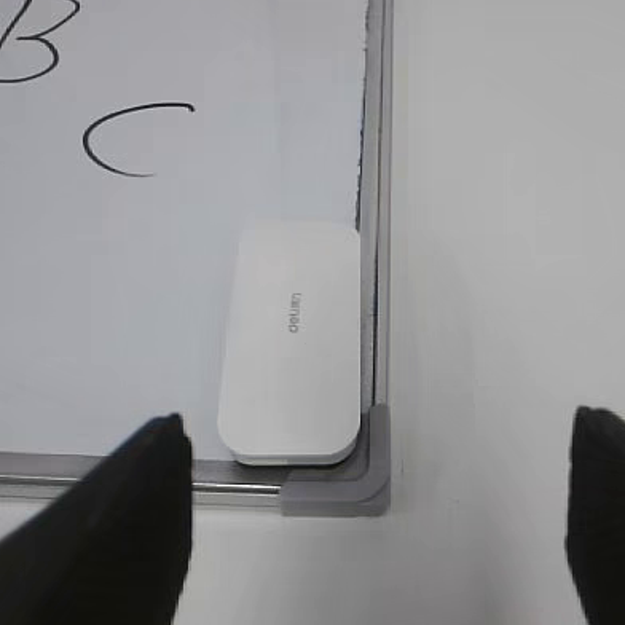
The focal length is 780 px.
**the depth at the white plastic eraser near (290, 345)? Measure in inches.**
About 14.7 in.

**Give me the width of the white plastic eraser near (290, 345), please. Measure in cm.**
About 6.2 cm.

